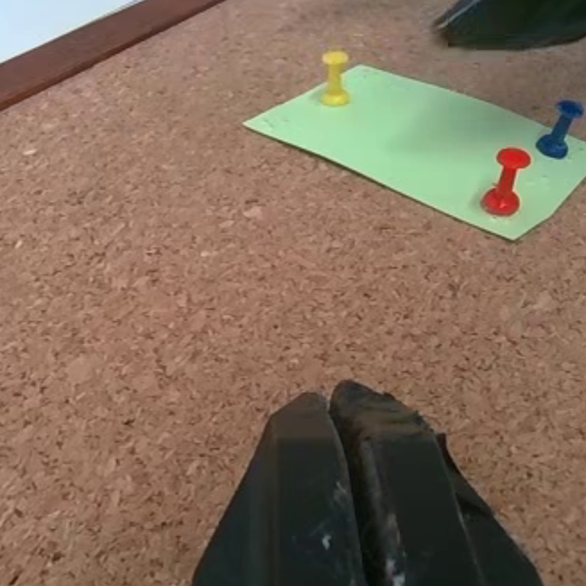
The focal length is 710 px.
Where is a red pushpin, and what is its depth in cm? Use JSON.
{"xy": [500, 201], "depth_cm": 15.3}
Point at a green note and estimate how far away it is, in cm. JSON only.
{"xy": [429, 142], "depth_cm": 17.4}
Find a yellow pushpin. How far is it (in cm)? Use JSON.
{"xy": [337, 97], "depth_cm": 18.7}
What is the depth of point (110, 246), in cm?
14.3
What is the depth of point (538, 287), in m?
0.14
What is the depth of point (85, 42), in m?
0.21
